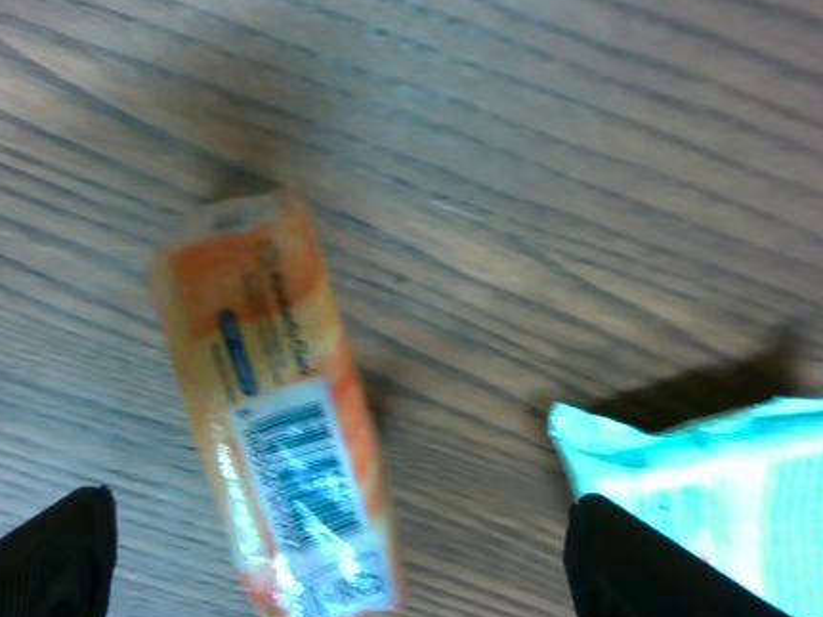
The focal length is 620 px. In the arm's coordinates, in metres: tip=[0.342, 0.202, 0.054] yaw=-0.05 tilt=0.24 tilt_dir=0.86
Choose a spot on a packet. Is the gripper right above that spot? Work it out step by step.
Packet: at (768, 486)
Spot straight below the gripper: (310, 381)
Error right in the image ≈ 0.104 m
Error up in the image ≈ -0.021 m
Image right, in the arm's axes = (cos(yaw), sin(yaw)) = (cos(-0.05), sin(-0.05)) = (0.999, -0.050)
Image up, in the arm's axes = (-sin(yaw), cos(yaw)) = (0.050, 0.999)
Move = error right × image right + error up × image up = 0.104 × (0.999, -0.050) + (-0.021) × (0.050, 0.999) = (0.103, -0.026) m
New position = tip + move = (0.342, 0.202) + (0.103, -0.026) = (0.445, 0.176) m
Distance to move = √(0.103² + (-0.026)²) = 0.106 m
Lined up (within 0.02 m)? 0.106 ≥ 0.02, so no
